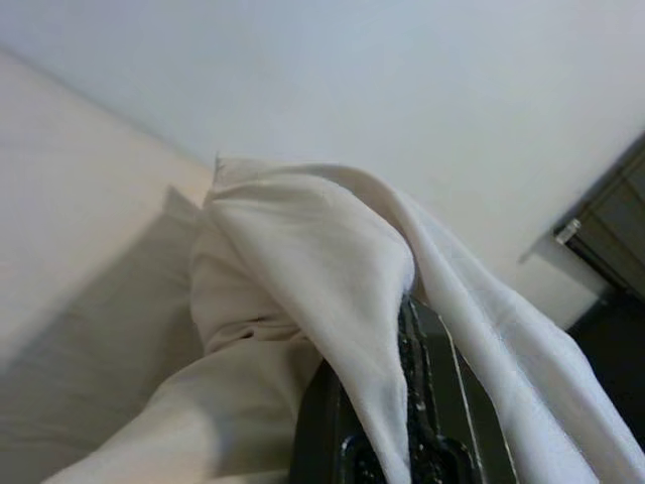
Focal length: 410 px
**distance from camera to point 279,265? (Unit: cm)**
11.3 centimetres from the camera.

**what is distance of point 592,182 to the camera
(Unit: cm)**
It's 112.8 centimetres away.

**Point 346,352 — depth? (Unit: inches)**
Estimated at 2.9 inches.

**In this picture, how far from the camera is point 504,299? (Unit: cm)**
Its depth is about 11.5 centimetres.

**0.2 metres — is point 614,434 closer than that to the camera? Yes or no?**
Yes.

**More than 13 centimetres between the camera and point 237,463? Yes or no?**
No.

